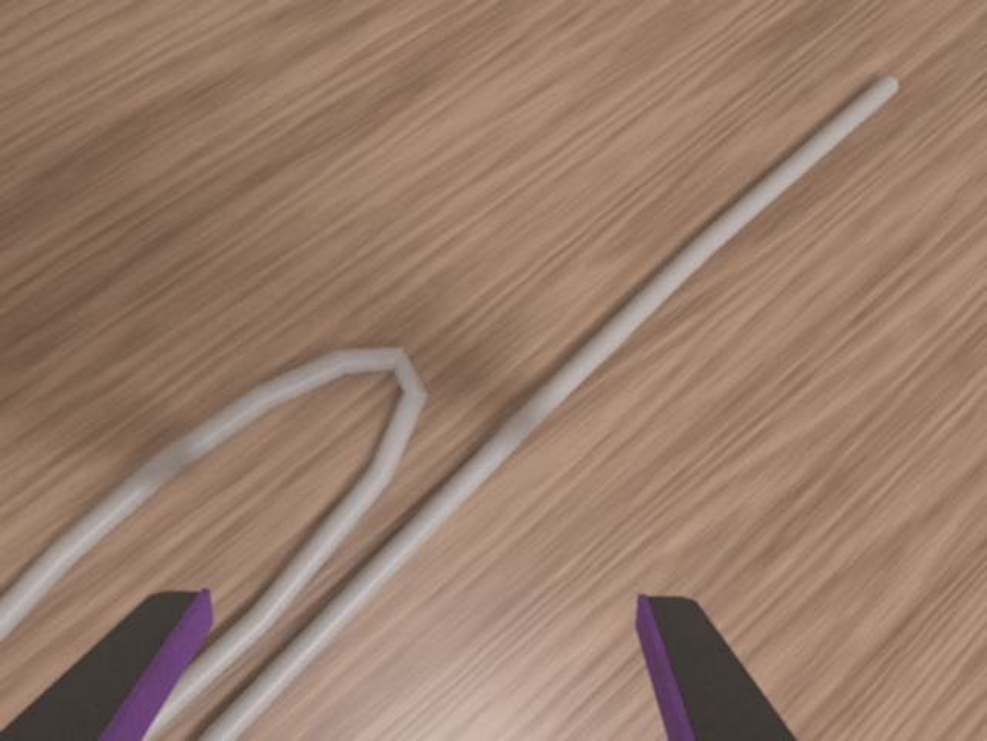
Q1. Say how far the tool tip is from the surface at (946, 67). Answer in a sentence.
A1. The straight-line distance between the gripper tips and the surface at (946, 67) is 186 mm.

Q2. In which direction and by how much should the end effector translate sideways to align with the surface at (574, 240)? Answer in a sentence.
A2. The side-to-side move that centers the gripper on the surface at (574, 240) is 27 mm to the right.

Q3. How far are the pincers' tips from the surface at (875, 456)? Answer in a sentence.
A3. The surface at (875, 456) is located 120 mm from the end effector's fingertips.

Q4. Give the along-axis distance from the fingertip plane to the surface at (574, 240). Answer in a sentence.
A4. The gripper's remaining advance to be level with the surface at (574, 240) is 71 mm.

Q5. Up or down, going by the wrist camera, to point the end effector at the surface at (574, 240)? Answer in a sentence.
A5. Aiming the end effector at the surface at (574, 240) requires, in the camera image, a move up.

